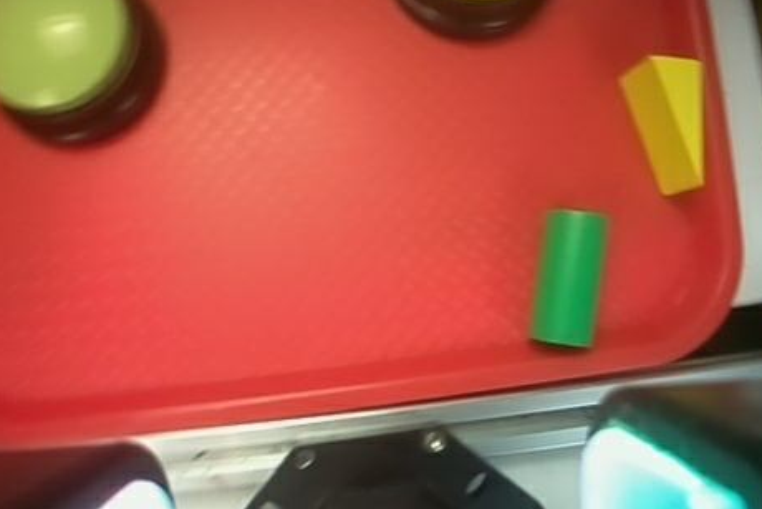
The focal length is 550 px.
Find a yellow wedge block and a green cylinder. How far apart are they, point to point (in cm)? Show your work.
Yellow wedge block: at (666, 121), depth ≈ 26.7 cm
Green cylinder: at (567, 277), depth ≈ 25.8 cm
Difference across the image ≈ 9.5 cm
Depth difference = 26.7 − 25.8 = 0.9 cm
Distance = √(difference across the image² + depth difference²) = √(9.5² + 0.9²) = 9.5 cm
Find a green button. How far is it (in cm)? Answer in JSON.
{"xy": [55, 40], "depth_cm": 23.8}
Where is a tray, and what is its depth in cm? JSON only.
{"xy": [300, 290], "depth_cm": 27.6}
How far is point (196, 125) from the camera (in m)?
0.275
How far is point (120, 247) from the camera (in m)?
0.271
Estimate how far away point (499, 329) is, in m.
0.280
